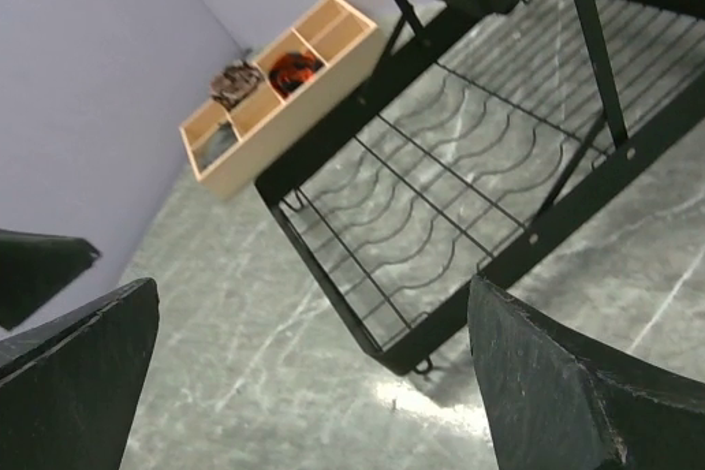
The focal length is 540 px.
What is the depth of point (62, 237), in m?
0.255
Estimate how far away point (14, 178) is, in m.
0.728
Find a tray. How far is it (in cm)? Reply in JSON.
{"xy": [302, 108], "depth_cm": 70.7}
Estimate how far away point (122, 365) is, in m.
0.125
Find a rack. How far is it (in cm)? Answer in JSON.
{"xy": [537, 257], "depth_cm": 41.7}
